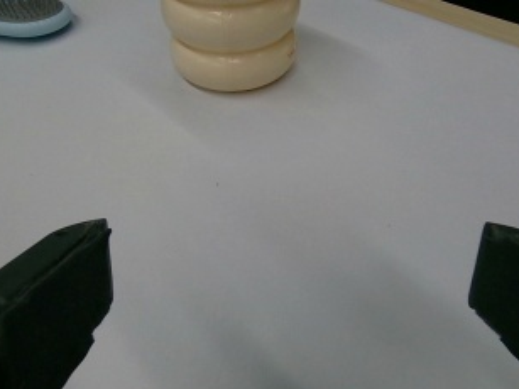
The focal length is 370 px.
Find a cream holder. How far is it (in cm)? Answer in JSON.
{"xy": [234, 36], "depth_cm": 24.5}
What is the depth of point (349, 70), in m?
0.30
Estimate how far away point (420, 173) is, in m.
0.23
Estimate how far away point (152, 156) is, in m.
0.24
